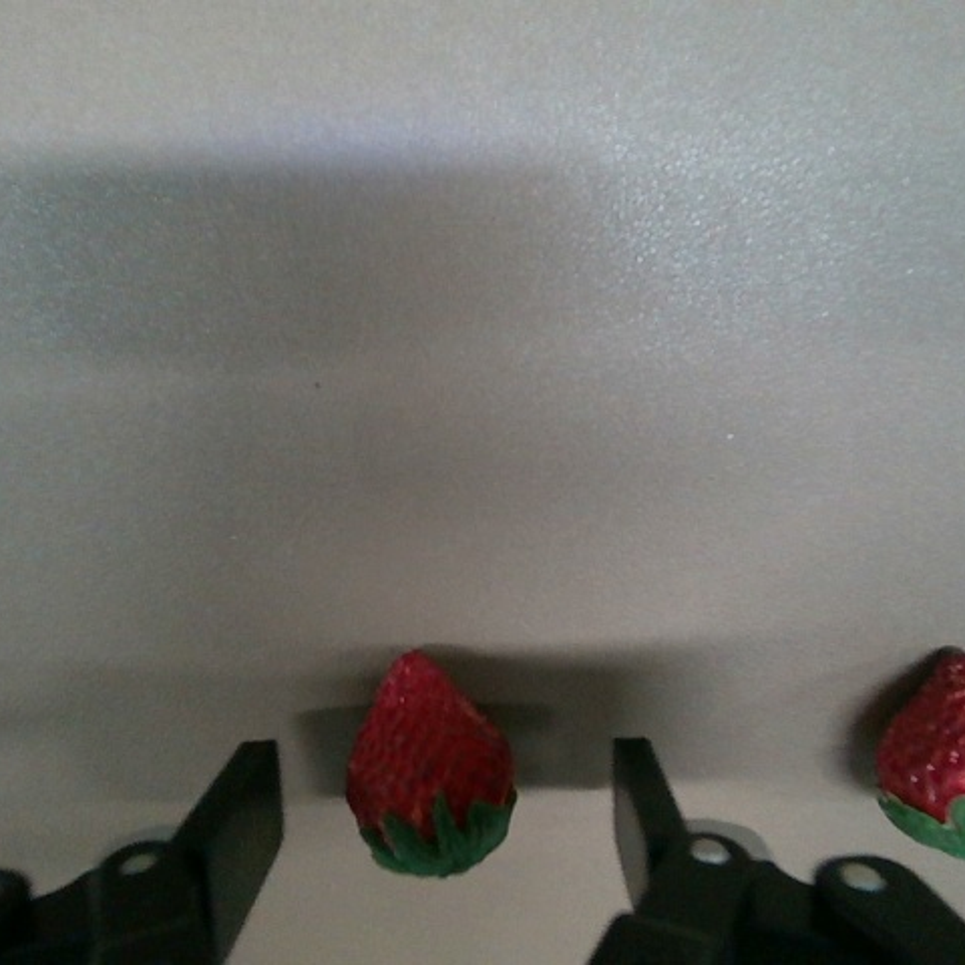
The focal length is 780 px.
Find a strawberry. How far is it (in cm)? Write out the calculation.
Pixel: (433, 773)
Endpoints: (366, 719), (489, 851)
Apparent size = sqrt((489 - 366)**2 + (851 - 719)**2) = 180 px
Real size ~ 3.2 cm
Distance = focal length * real size / apparent size = 780 * 3.2 / 180 = 13.9 cm
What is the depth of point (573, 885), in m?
0.172
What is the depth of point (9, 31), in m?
0.119
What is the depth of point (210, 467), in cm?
14.1
